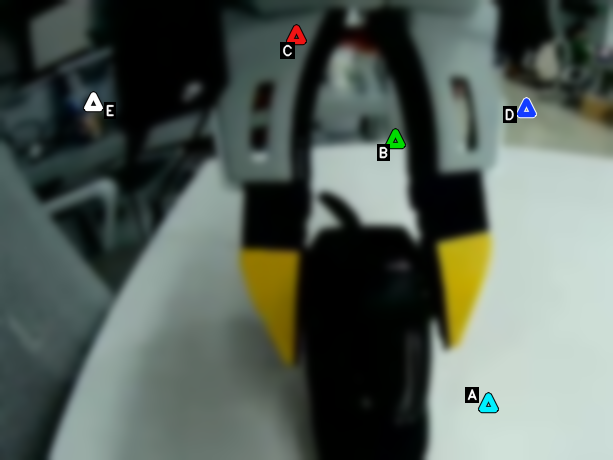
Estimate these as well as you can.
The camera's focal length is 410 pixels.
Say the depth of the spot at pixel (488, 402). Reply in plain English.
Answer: Its depth is about 166 millimeters.
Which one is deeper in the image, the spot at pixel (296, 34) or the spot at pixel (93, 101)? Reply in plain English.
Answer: I'd go with the spot at pixel (93, 101).
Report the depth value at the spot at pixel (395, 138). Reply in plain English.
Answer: It's 967 millimeters away.
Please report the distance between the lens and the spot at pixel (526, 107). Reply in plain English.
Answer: That's 3700 millimeters.
